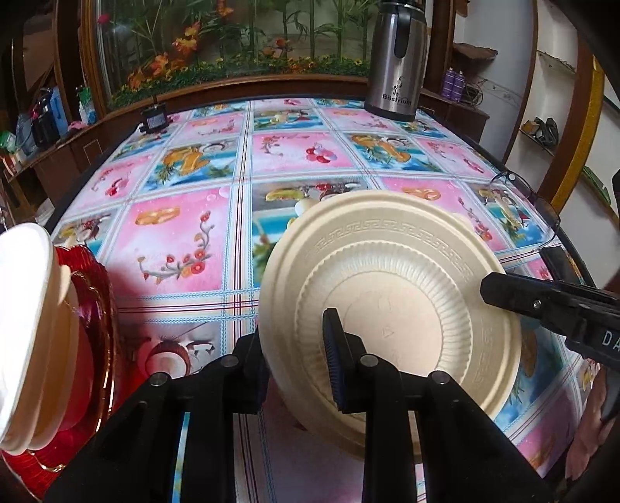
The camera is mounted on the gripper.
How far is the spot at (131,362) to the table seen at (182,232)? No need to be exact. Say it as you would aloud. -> Twelve centimetres.
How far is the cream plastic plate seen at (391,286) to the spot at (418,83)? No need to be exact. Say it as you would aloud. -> Fifty-one centimetres.
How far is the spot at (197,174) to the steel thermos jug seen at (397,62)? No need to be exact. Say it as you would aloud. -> Forty-six centimetres.
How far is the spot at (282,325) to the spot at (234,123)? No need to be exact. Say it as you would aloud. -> Forty-three centimetres.
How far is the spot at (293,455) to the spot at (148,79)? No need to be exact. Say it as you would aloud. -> One hundred fifty-one centimetres.
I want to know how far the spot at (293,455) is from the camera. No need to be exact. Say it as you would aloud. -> Nine centimetres.
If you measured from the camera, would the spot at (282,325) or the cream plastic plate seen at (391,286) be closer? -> The spot at (282,325).
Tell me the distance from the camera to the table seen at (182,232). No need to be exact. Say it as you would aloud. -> Twenty centimetres.
